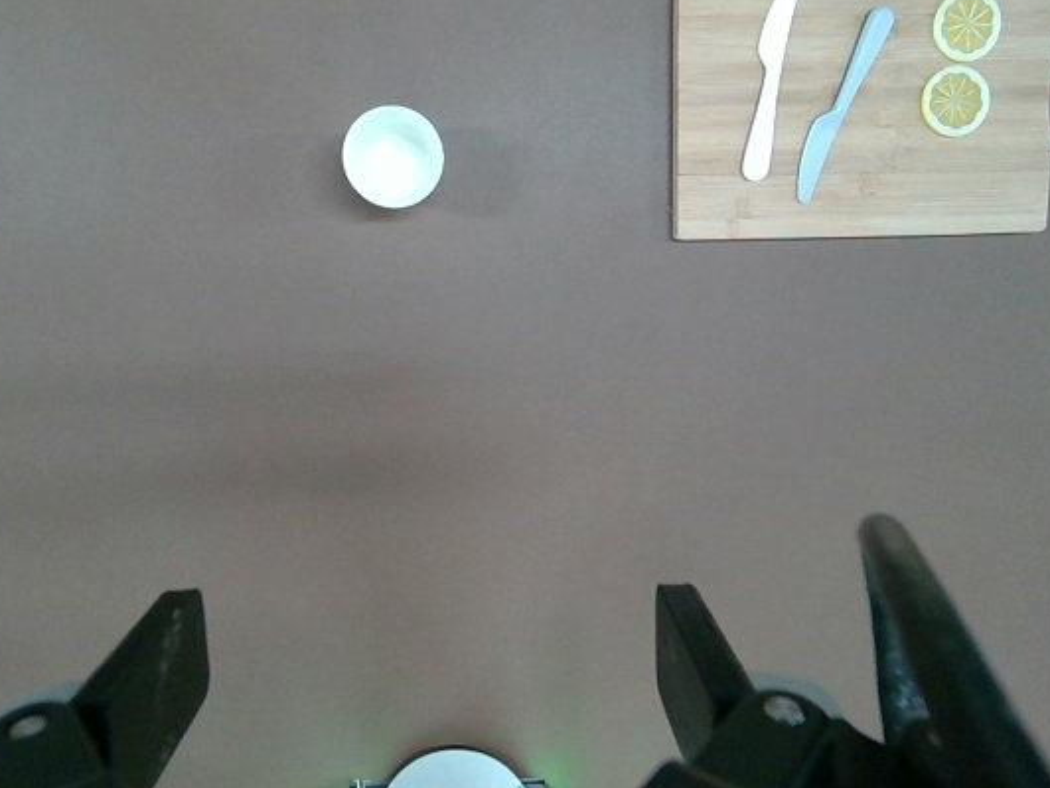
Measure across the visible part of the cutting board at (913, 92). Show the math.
Actual size ≈ 33.1 cm
Edges: (676, 96), (1049, 91)
Size in pixels = sqrt((1049 - 676)^2 + (96 - 91)^2) = 373 px
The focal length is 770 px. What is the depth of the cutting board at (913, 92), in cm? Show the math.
Distance from the camera = focal length * actual size / size in pixels = 770 * 33.1 / 373 = 68.3 cm
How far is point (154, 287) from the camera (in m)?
0.67
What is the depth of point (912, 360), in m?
0.69
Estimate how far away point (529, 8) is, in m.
0.65
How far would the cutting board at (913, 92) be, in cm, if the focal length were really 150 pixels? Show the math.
Distance from the camera = focal length * actual size / size in pixels = 150 * 33.1 / 373 = 13.3 cm
